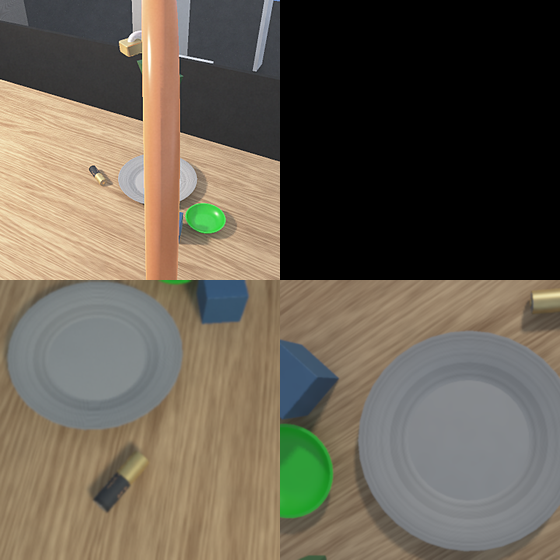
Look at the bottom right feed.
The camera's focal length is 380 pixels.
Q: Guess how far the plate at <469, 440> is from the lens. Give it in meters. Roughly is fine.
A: Approx. 0.37 m.
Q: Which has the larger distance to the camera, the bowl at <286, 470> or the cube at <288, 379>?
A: The bowl.
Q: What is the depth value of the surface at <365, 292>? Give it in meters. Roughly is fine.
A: Approx. 0.38 m.
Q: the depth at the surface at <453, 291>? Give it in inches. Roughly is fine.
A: Approx. 14 in.
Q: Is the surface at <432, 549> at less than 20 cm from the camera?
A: Nope.
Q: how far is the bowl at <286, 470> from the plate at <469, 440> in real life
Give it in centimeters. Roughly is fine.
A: Approx. 19 cm.
